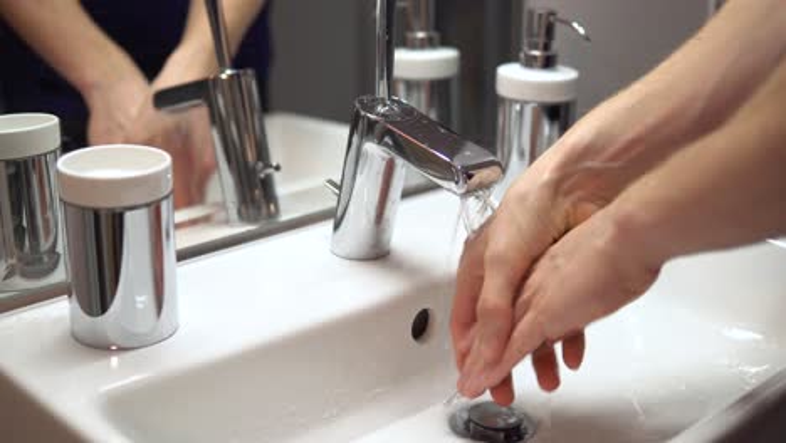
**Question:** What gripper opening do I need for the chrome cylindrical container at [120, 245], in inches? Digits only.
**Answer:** 2.5

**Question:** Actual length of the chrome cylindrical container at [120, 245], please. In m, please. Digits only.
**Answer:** 0.121

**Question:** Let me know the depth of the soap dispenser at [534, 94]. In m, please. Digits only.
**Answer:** 1.108

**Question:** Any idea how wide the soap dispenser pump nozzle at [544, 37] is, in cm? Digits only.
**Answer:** 4.6

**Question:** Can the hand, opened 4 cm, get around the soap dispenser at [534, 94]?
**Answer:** no

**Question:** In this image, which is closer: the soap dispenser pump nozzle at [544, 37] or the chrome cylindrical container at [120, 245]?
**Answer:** chrome cylindrical container

